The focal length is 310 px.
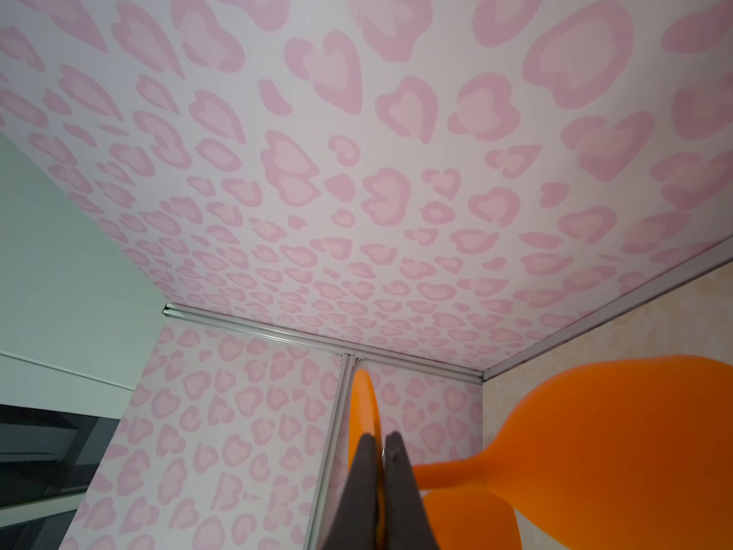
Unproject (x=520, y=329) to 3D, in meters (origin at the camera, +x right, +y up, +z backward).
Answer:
(0.317, -0.104, -0.619)

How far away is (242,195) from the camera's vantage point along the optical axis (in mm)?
473

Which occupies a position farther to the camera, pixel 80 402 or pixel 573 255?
pixel 80 402

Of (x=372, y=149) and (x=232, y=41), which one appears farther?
(x=372, y=149)

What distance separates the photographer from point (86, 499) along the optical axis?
746 millimetres

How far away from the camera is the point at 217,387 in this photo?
0.867m

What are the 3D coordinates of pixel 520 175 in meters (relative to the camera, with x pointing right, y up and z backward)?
(0.167, 0.101, -0.327)

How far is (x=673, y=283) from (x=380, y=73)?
0.425 m

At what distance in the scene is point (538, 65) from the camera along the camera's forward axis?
24.0cm

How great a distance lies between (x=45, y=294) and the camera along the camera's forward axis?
167.9 centimetres

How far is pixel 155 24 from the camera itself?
0.954 feet

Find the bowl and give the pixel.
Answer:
(653, 452)

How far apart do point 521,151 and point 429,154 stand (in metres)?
0.092

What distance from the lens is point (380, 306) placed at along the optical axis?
2.232 ft

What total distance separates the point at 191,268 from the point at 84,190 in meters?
0.230

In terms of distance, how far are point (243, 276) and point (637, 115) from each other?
68.9 cm

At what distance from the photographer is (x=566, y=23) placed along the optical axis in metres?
0.215

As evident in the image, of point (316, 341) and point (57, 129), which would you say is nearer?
point (57, 129)
